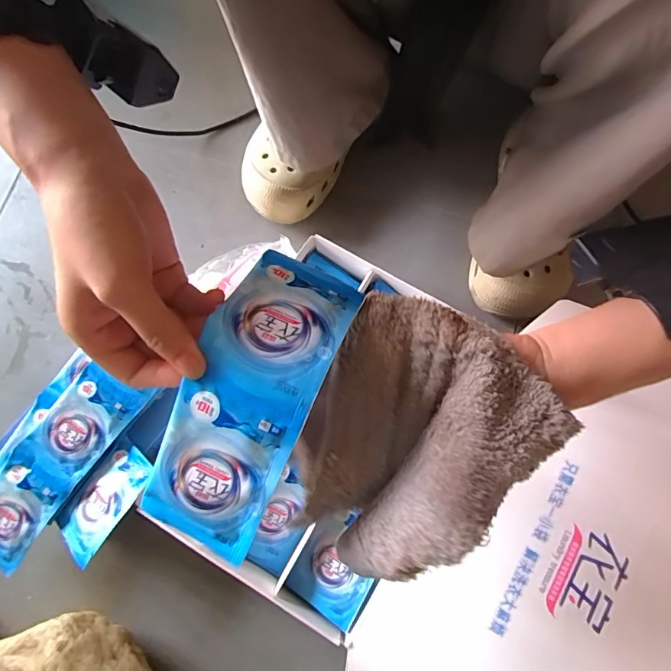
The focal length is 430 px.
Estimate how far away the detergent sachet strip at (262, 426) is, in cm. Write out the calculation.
Edge pixels: (304, 264), (181, 531)
Real span ≈ 15.6 cm
Apparent span = √((304 − 181)² + (531 − 264)²) = 294 px
Distance from the camera = focal length × real span ÷ apparent span = 430 × 15.6 ÷ 294 = 22.8 cm
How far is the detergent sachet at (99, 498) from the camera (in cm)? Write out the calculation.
Edge pixels: (139, 451), (66, 547)
Real span ≈ 10.5 cm
Apparent span = √((139 − 66)² + (547 − 451)²) = 121 px
Distance from the camera = focal length × real span ÷ apparent span = 430 × 10.5 ÷ 121 = 37.3 cm
